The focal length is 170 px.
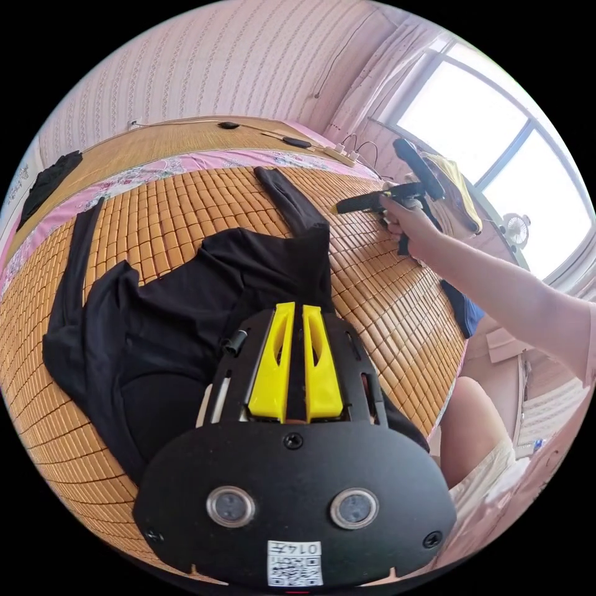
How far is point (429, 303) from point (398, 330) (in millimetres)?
220

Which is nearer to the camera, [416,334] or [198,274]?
[198,274]

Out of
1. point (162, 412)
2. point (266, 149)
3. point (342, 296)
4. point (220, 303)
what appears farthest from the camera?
point (266, 149)

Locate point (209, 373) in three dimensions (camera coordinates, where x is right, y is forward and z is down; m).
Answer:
(-0.118, 0.201, 0.090)

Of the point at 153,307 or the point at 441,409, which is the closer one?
the point at 153,307

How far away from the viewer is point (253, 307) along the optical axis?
25.8cm

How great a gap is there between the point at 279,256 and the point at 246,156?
0.540 meters

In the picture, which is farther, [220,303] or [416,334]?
[416,334]

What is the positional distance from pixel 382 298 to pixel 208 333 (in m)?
0.367

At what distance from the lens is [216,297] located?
0.249 meters

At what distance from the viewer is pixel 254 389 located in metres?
0.067

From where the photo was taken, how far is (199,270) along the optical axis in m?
0.256

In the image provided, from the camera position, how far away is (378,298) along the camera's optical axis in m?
0.380

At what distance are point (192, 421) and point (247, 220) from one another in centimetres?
37.6

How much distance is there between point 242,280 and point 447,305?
697mm

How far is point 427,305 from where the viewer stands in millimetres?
456

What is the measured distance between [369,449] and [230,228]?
347 mm

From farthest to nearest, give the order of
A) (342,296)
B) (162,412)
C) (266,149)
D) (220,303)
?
(266,149), (342,296), (220,303), (162,412)

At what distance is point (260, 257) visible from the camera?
294mm

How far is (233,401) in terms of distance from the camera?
0.061m

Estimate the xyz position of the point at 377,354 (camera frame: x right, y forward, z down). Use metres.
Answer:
(0.153, 0.314, 0.097)

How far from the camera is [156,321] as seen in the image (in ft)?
0.662

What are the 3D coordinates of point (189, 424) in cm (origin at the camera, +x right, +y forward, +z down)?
(-13.8, 16.0, 14.9)
